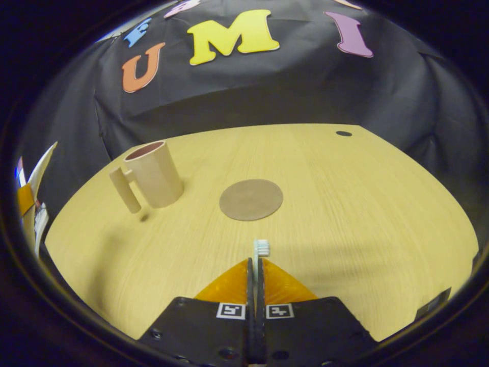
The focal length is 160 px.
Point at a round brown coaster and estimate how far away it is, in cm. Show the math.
Location: (253, 198)
Edge pixels: (219, 205), (282, 194)
Size in the image = √((282 − 219)² + (205 − 194)²) = 64 px
Physical size ≈ 9.6 cm
Depth = focal length × physical size / size in the image = 160 × 9.6 / 64 = 24.0 cm
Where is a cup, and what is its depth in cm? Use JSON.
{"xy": [151, 171], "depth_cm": 20.1}
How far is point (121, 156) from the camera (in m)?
0.596
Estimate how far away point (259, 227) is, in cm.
19.7
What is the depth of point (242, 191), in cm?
26.0
